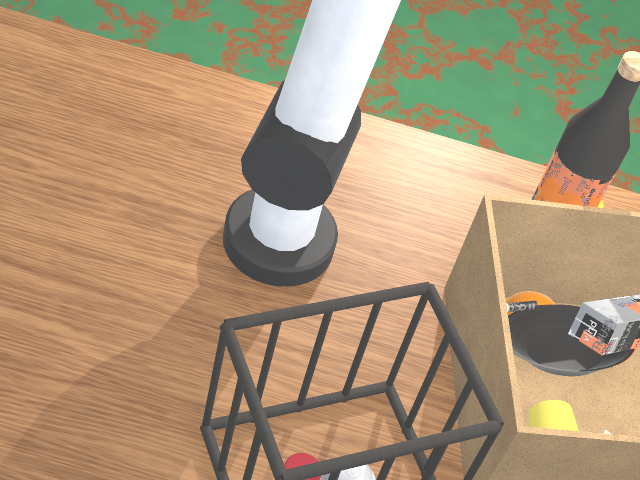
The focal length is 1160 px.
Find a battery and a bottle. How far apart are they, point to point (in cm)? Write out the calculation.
Battery: pixel (522, 306), depth ≈ 129.2 cm
Bottle: pixel (593, 143), depth ≈ 132.1 cm
Gap in the image plane ≈ 20.2 cm
Depth gap = 132.1 - 129.2 = 2.9 cm
Straight-line distance = √(gap in the image plane² + depth gap²) = √(20.2² + 2.9²) = 20.4 cm
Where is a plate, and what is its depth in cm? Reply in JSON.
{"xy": [554, 344], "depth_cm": 127.1}
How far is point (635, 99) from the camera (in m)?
2.774
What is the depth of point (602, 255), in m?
1.349
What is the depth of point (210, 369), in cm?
126.9
